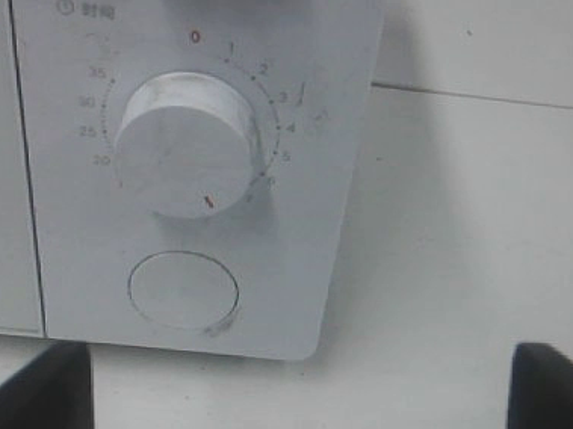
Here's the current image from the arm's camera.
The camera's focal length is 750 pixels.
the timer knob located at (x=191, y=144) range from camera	19.3 centimeters.
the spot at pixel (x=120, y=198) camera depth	22.7 centimeters.
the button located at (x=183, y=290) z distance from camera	24.8 centimeters.
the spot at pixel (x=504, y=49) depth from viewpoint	54.8 centimeters.
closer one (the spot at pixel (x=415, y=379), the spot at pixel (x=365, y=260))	The spot at pixel (x=415, y=379).
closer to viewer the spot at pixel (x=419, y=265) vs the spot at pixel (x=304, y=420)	The spot at pixel (x=304, y=420).
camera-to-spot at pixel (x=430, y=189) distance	39.5 centimeters.
